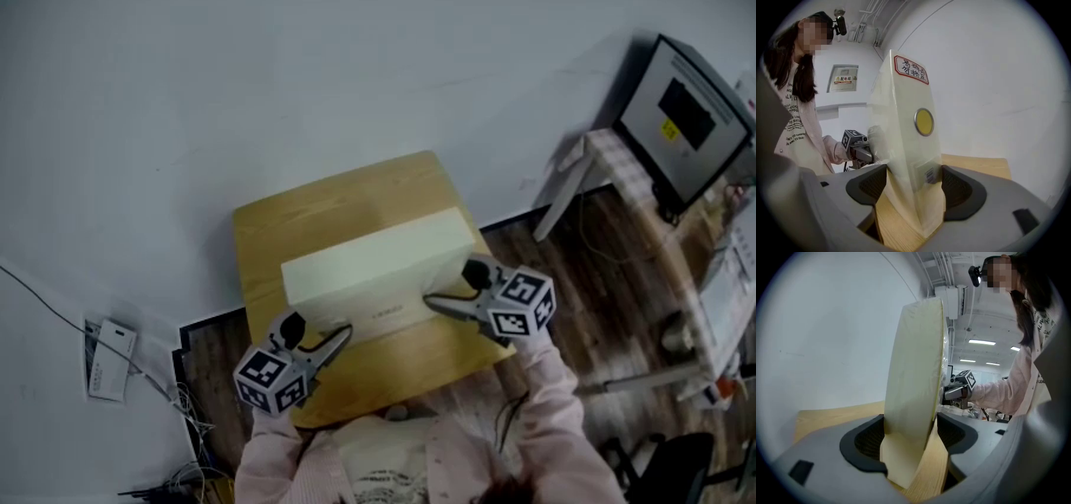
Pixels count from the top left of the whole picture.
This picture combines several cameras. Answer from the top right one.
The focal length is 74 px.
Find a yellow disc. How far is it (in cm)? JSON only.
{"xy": [925, 121], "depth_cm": 9.2}
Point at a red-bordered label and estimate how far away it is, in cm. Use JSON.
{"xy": [911, 69], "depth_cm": 8.6}
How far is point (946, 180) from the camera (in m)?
0.084
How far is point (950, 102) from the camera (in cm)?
45.4
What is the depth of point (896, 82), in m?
0.076
